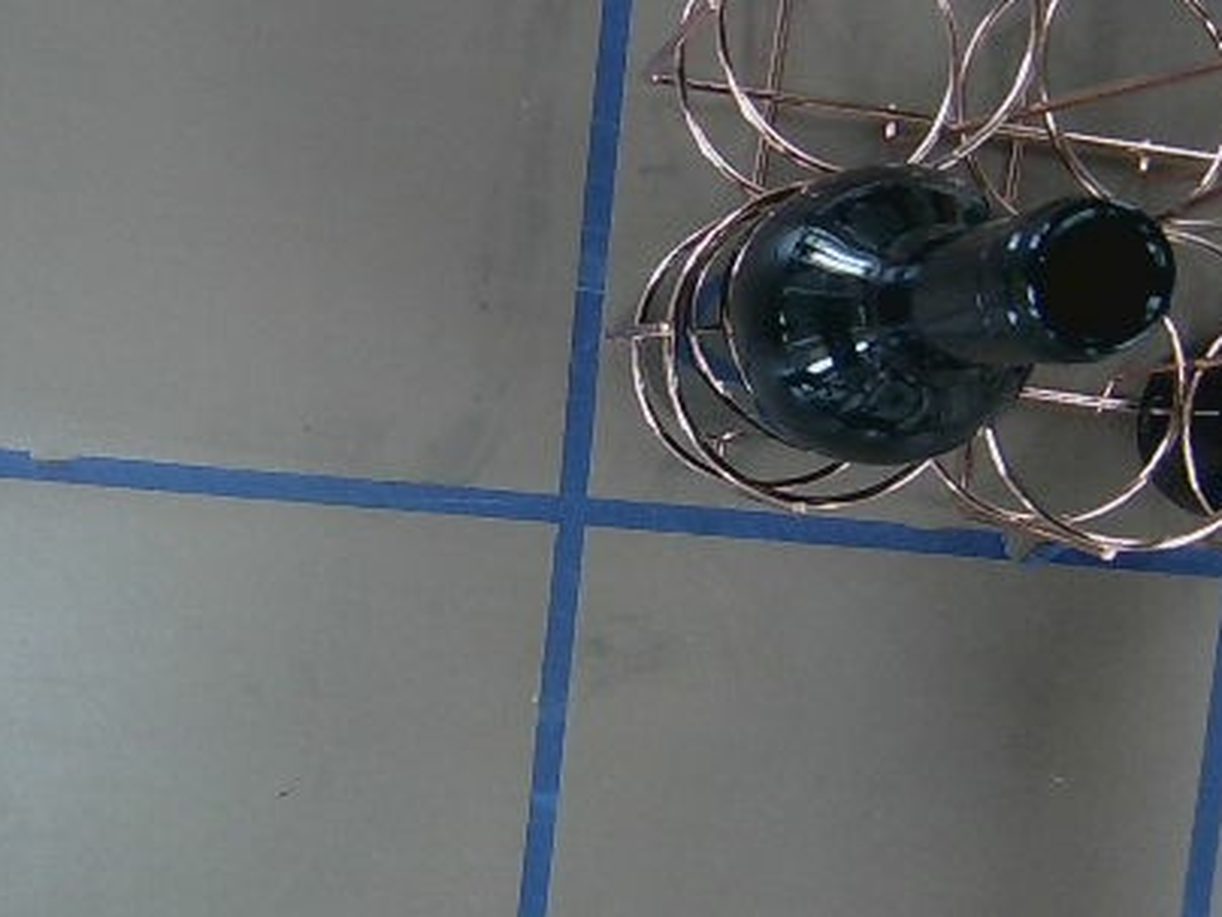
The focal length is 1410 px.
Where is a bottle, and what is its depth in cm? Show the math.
Location: (893, 310)
Edges: (920, 458), (967, 190)
Size in the image = √((967 - 920)² + (458 - 190)²) = 272 px
Real size ≈ 6.2 cm
Distance from the camera = focal length · real size / size in the image = 1410 · 6.2 / 272 = 32.1 cm
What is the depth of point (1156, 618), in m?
0.50
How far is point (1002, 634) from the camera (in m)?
0.50
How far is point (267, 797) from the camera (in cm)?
50.0
